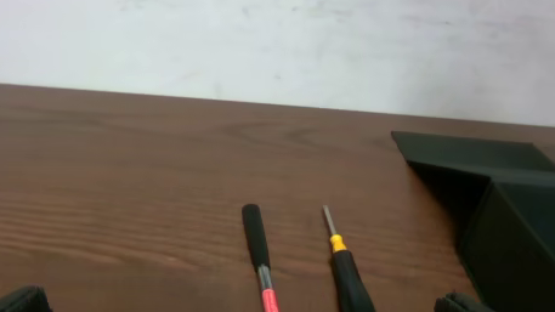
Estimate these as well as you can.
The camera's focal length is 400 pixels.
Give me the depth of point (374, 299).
About 31.0 cm

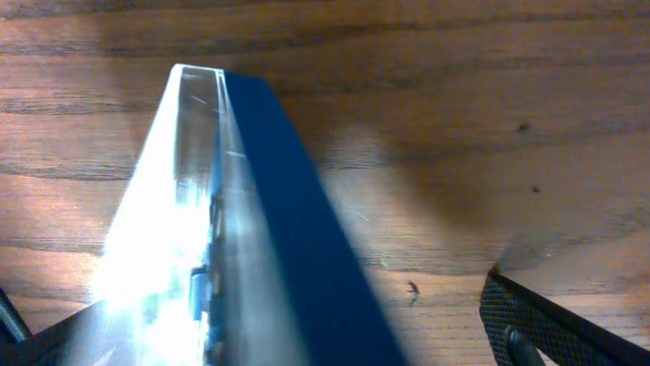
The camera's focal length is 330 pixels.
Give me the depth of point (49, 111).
About 7.3 cm

